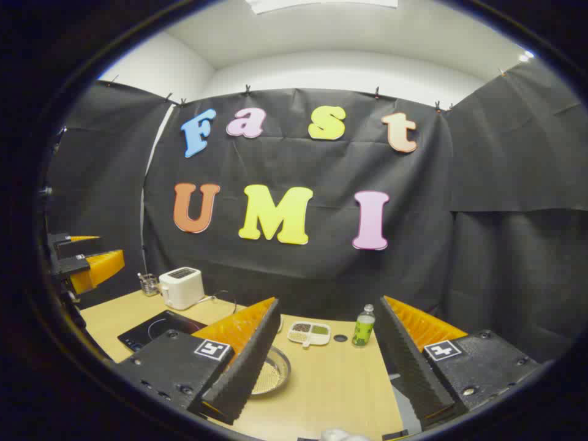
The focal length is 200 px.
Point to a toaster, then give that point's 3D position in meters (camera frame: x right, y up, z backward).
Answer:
(181, 287), at (-0.509, -0.320, -0.720)

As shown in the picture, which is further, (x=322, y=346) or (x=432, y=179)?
(x=432, y=179)

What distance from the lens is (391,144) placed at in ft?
2.876

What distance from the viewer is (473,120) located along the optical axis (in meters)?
0.552

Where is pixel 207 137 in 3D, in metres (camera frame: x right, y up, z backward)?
(-0.545, 0.563, -1.024)

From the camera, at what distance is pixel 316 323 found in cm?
71.2

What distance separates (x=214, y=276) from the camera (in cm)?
99.4

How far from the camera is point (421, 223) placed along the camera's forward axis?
81.9 centimetres

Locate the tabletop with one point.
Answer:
(326,383)

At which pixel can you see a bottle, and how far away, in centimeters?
[363, 326], 52.4 centimeters

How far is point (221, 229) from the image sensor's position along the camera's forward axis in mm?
1000

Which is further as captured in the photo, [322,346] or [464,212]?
[464,212]

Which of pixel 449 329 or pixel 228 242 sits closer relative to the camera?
pixel 449 329

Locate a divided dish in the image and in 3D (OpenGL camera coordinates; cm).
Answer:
(309, 332), at (3.9, -48.7, -64.3)

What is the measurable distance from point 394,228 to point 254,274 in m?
0.748

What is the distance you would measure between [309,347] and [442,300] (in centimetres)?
74.1

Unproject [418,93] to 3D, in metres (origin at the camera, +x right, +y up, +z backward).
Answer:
(0.761, 0.980, -0.842)

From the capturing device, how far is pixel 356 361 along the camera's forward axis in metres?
0.463

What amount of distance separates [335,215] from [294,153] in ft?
1.396

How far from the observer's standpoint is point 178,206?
1.020 meters

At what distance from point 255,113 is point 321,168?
59.8 cm
